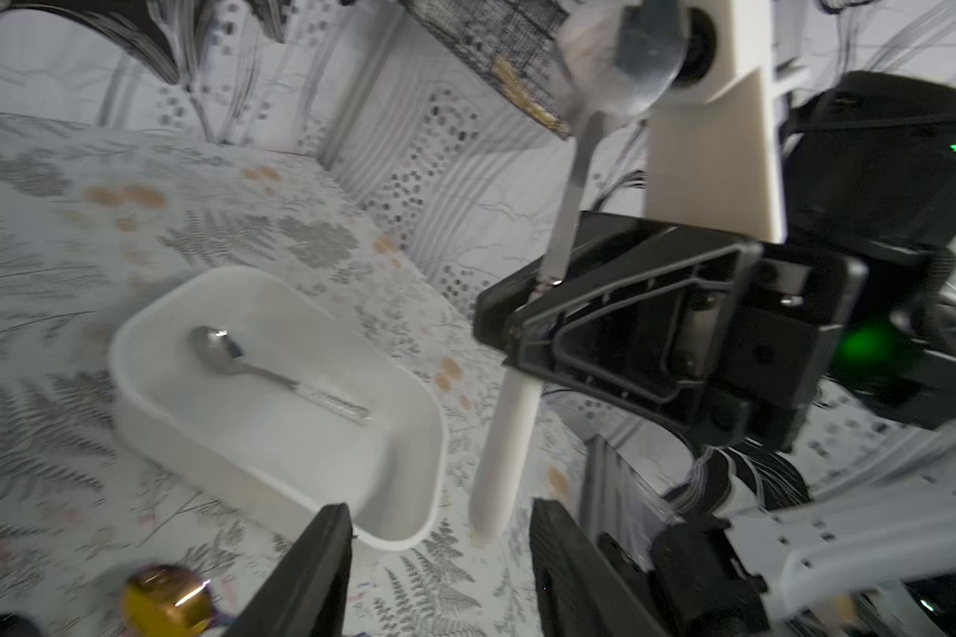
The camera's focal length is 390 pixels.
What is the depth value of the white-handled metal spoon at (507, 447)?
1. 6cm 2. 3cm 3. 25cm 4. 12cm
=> 4
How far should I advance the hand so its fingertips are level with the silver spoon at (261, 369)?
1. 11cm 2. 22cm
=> 2
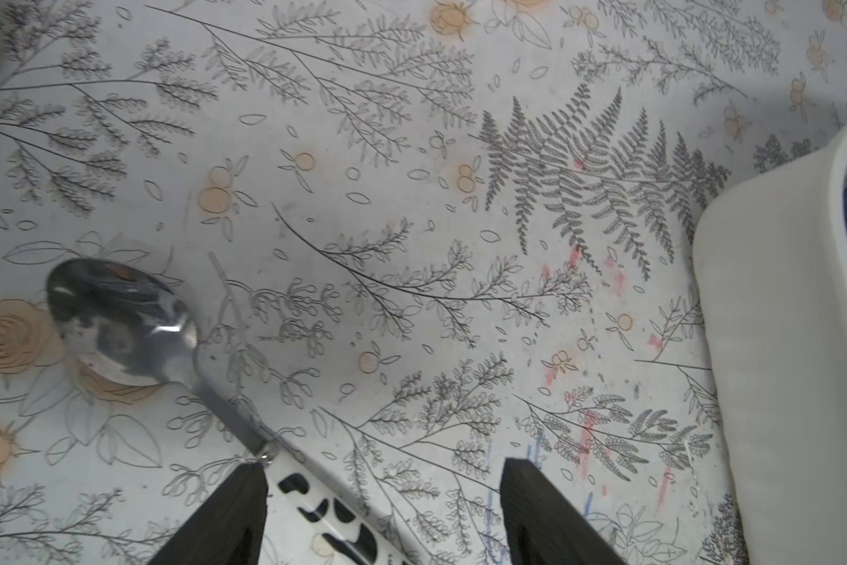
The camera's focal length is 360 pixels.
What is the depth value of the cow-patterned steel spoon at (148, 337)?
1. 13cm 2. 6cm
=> 1
